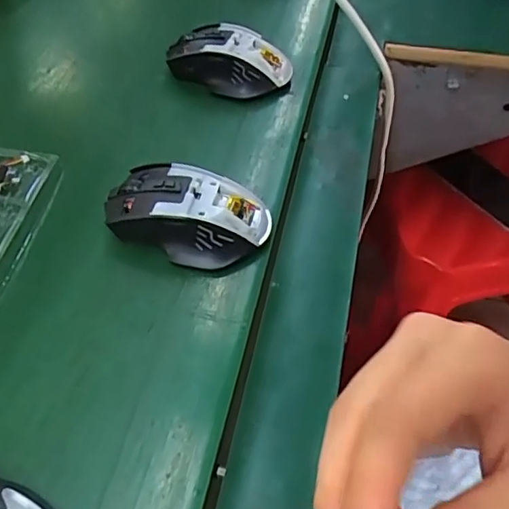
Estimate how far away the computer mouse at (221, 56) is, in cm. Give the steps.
Edge pixels: (177, 39), (289, 86)
Actual span ~ 11.1 cm
Apparent span = sqrt((289 - 177)**2 + (86 - 39)**2) = 121 px
Focal length ~ 540 px
Distance = focal length * actual span / apparent span = 540 * 11.1 / 121 = 49.5 cm
